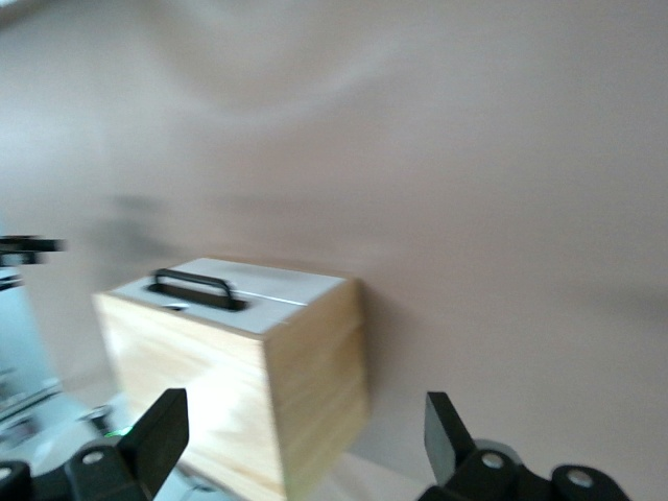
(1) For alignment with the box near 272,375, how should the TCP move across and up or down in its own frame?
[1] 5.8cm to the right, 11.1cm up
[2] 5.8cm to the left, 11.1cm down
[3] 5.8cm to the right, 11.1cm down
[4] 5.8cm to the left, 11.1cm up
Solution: 2
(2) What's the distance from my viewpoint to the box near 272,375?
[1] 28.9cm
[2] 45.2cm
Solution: 2
